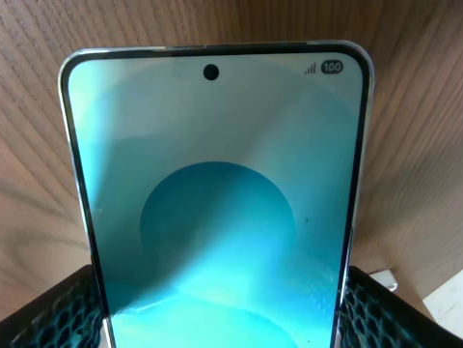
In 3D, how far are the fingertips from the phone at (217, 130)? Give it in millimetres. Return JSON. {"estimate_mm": 49}
